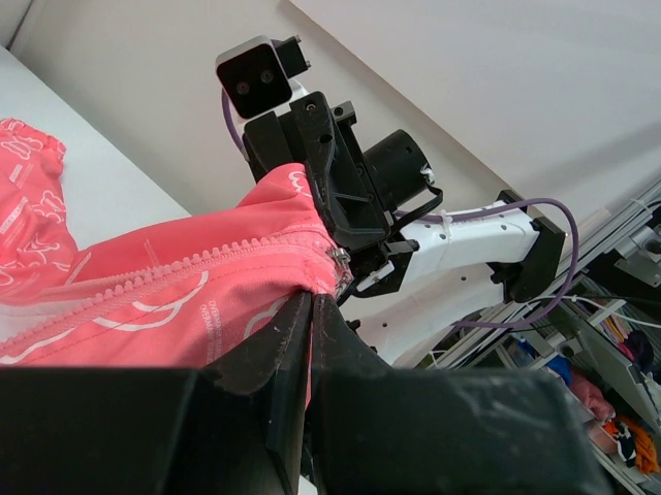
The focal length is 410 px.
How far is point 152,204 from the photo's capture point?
70.7 centimetres

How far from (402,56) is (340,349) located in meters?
0.729

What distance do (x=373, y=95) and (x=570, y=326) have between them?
66.4 centimetres

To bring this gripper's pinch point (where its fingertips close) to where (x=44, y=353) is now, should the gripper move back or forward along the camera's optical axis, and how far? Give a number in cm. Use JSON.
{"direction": "back", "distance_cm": 3.3}

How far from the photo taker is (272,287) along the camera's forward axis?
0.132 meters

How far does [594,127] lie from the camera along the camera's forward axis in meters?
0.711

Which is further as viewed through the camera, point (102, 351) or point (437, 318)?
point (437, 318)

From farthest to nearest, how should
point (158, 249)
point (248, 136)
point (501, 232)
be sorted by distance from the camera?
point (501, 232)
point (248, 136)
point (158, 249)

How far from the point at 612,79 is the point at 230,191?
724 mm

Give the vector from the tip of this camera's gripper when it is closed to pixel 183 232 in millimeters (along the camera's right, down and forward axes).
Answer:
(-50, -25, 6)

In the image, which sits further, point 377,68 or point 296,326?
point 377,68

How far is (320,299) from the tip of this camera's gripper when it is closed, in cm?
1.9

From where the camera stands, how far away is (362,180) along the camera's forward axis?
252 millimetres

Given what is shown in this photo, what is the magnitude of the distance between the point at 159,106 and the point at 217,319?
784 millimetres

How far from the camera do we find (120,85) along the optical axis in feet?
2.542

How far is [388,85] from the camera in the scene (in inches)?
29.14

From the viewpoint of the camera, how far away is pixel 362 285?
0.374 metres

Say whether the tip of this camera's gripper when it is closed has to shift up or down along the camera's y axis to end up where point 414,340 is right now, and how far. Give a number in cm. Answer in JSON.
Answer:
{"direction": "down", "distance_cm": 9.3}

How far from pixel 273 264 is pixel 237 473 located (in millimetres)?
92

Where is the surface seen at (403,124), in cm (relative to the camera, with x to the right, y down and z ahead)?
(14.4, -24.6, 76.2)

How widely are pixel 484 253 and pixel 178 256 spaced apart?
1.269 ft

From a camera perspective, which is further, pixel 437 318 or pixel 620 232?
pixel 620 232

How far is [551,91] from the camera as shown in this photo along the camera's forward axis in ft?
2.296

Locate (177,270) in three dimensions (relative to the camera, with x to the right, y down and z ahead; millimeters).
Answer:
(-50, 6, 135)

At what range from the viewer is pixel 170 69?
29.91 inches

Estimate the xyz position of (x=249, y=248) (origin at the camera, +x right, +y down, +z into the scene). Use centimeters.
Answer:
(-2.7, -0.2, 14.2)

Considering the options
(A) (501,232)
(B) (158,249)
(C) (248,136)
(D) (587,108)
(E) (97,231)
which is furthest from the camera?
(D) (587,108)
